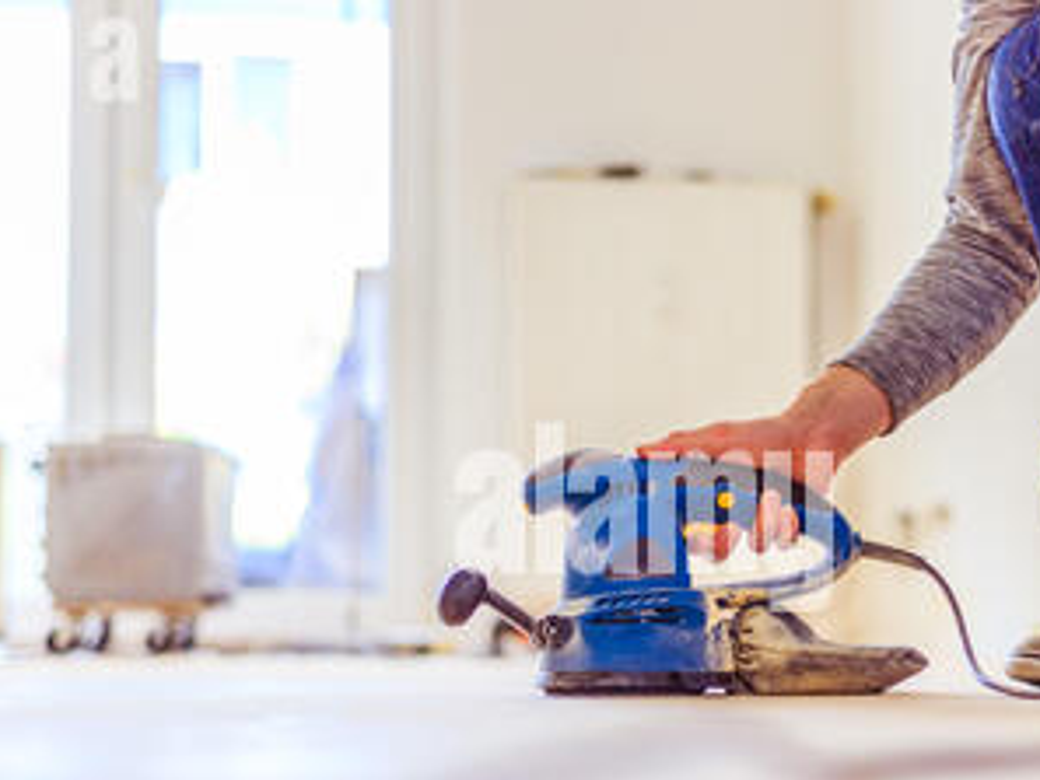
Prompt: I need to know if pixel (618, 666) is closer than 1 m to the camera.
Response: No

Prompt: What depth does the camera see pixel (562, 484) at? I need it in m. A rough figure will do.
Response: Around 1.8 m

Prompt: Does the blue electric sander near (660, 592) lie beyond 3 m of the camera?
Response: No

